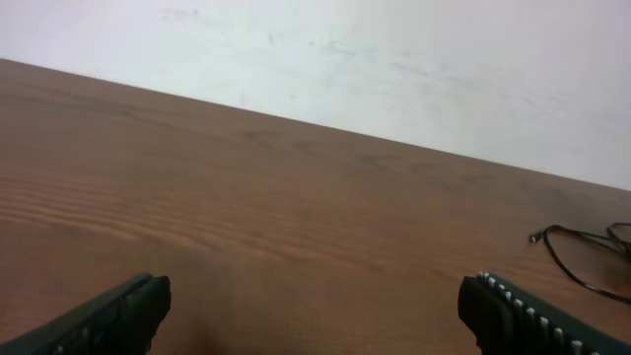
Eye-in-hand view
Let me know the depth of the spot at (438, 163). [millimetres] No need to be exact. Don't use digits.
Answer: Six hundred nine millimetres
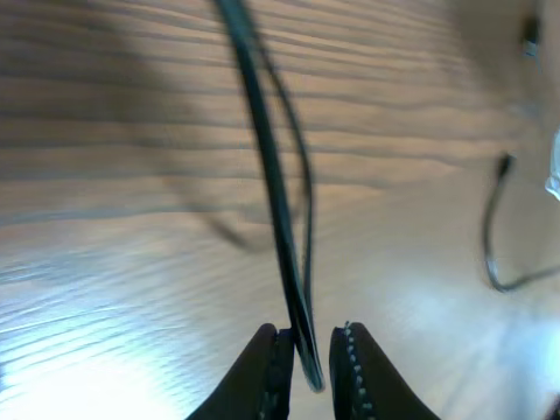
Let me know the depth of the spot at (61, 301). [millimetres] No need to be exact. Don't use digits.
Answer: One hundred thirty-nine millimetres
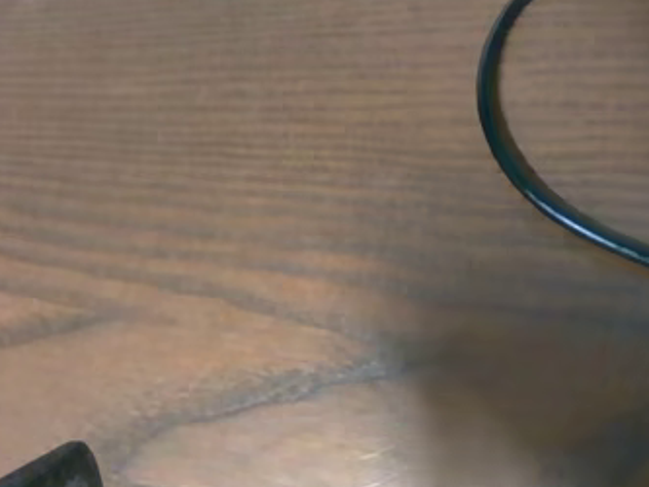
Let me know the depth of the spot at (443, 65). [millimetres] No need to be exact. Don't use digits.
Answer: One hundred ninety-eight millimetres
